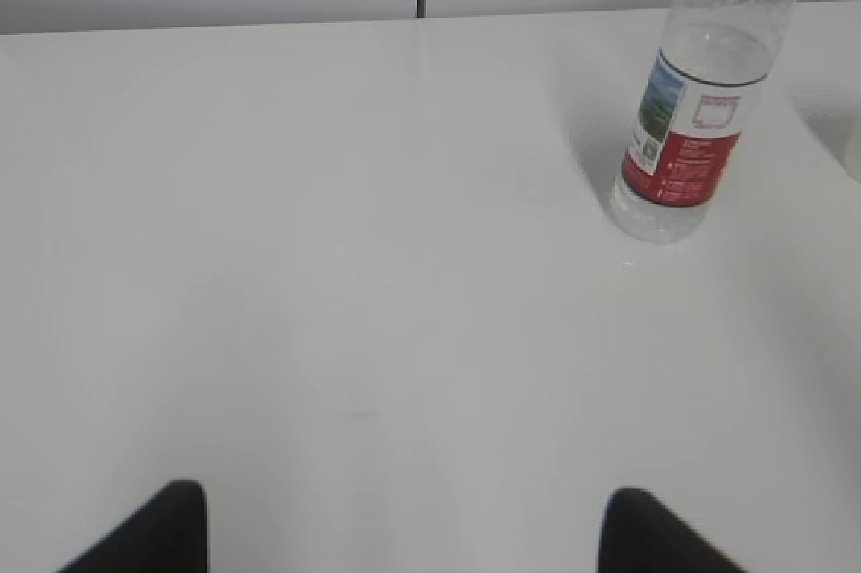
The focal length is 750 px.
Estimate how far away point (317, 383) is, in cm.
41.0
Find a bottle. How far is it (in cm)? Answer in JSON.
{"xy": [726, 28], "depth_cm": 38.1}
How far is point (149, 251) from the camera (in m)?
0.477
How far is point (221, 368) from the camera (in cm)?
41.6
